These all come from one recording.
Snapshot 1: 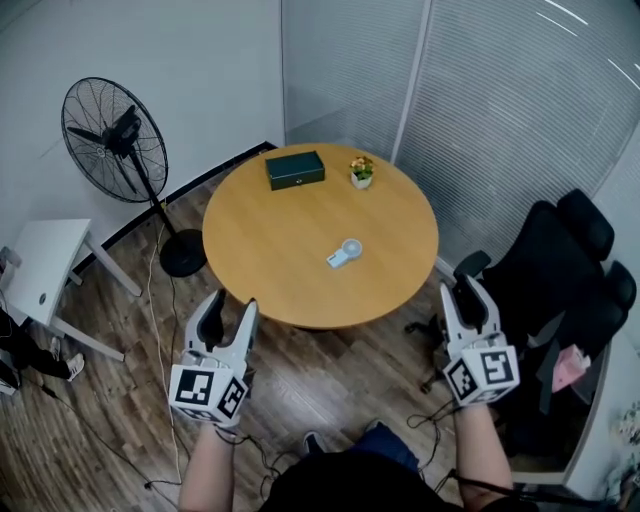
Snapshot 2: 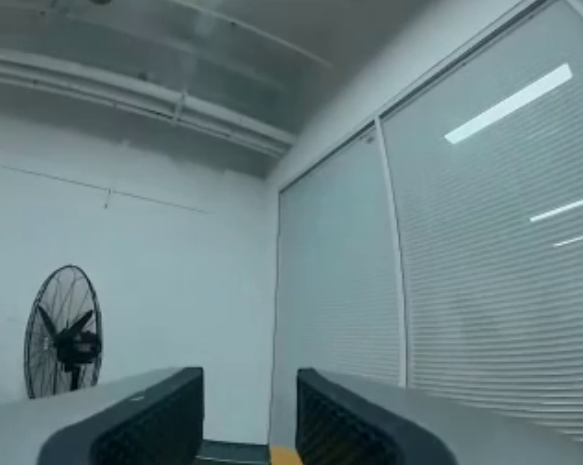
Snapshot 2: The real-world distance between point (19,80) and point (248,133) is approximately 197 centimeters.
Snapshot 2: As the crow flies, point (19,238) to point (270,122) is 257 centimeters.
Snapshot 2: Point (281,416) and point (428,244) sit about 149 centimeters from each other.
